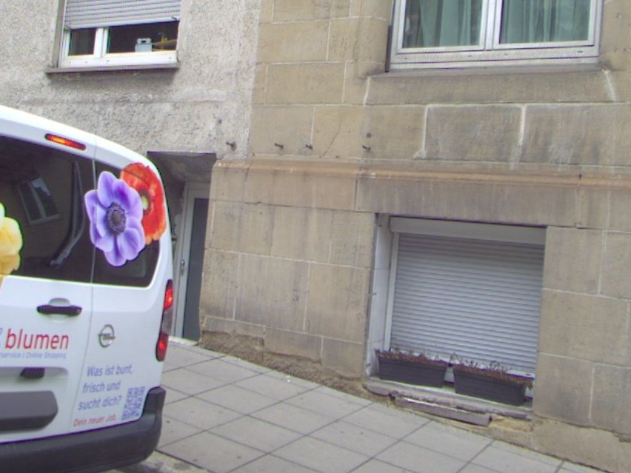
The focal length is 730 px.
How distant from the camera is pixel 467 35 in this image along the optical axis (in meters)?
6.65

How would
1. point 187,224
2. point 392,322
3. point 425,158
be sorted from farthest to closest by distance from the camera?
1. point 392,322
2. point 425,158
3. point 187,224

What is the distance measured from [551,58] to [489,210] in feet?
4.42

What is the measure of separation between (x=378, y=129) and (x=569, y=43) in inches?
66.1

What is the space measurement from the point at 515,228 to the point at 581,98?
1.13 meters

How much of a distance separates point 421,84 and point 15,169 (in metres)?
4.30

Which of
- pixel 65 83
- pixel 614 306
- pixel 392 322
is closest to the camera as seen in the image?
pixel 614 306

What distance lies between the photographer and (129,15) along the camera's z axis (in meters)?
7.96

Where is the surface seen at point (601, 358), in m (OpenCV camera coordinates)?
(2.06, 0.84, 5.47)

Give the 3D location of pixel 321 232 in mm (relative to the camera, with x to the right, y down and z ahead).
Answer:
(41, -37, 6544)

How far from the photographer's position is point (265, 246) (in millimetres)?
6812

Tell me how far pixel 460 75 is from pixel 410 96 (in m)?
0.45

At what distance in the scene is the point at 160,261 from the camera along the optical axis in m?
3.31

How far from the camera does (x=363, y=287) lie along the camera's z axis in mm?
6364

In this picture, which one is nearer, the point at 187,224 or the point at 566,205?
the point at 187,224

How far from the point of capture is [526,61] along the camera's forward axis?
6098mm

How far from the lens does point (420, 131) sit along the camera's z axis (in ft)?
20.4

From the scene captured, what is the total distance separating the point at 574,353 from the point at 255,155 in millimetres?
3274

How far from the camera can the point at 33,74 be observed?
8.54 m

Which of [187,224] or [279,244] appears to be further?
[279,244]

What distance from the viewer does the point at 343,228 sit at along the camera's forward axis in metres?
6.44

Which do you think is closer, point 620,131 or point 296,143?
point 620,131

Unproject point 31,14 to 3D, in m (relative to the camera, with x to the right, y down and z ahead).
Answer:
(-3.46, -2.60, 8.59)
